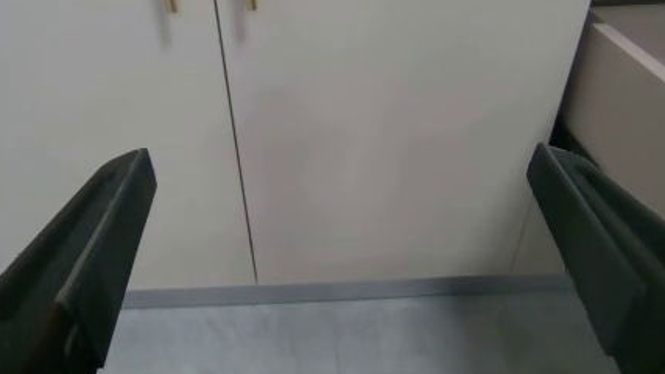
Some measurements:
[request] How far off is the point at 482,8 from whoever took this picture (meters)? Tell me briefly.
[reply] Measured from the camera, the point at 482,8 is 0.567 m away.
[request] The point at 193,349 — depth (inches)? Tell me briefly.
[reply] Seen from the camera, the point at 193,349 lies at a depth of 34.4 in.
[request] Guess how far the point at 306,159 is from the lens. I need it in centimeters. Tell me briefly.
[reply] In this image, the depth of the point at 306,159 is roughly 67.9 cm.
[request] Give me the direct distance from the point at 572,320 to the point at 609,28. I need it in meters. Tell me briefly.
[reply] The estimated distance from the point at 609,28 to the point at 572,320 is 0.545 m.
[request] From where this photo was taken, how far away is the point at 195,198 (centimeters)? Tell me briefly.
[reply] The point at 195,198 appears at a camera distance of 70.6 cm.
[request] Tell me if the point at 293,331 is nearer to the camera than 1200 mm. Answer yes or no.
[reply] Yes.
